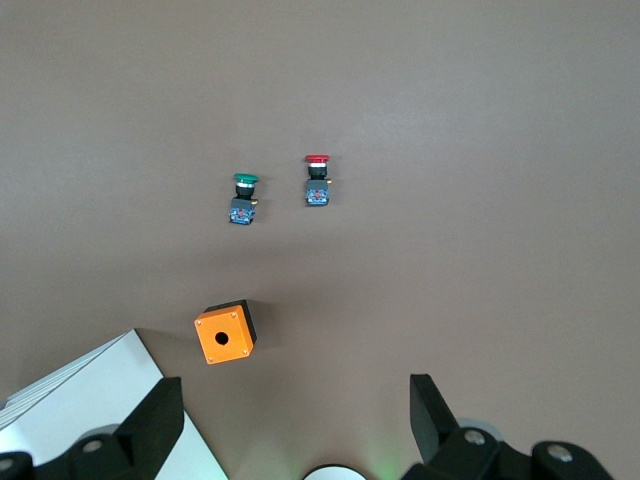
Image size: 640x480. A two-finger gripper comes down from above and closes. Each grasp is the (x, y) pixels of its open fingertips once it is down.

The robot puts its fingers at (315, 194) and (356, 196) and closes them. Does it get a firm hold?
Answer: No

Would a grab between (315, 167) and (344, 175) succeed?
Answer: No

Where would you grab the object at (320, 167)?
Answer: [[301, 180], [335, 180]]

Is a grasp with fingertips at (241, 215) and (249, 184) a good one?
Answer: No

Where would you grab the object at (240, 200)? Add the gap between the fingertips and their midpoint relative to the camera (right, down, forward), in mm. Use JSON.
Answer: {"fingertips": [[229, 195], [263, 202]], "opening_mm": 57, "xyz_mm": [-123, -69, 630]}

